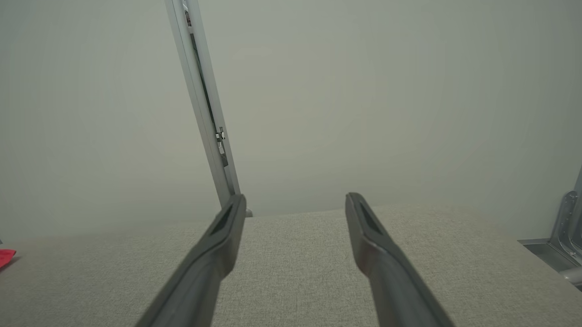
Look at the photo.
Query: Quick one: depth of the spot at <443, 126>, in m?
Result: It's roughly 0.627 metres from the lens.
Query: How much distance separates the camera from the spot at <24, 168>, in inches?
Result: 30.0 inches from the camera.
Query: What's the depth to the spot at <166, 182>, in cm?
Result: Roughly 74.5 centimetres from the viewpoint.
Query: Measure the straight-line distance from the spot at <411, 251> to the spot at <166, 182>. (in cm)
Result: Around 68.9 centimetres.
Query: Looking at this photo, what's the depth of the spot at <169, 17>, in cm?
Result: Roughly 60.5 centimetres from the viewpoint.
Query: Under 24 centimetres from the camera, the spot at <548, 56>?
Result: nope
